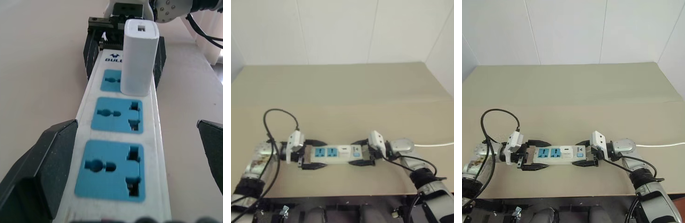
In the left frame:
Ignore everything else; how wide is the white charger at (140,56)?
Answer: 2.3 cm
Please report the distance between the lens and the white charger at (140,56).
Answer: 12.5 cm
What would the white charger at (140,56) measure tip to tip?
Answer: 5.8 cm
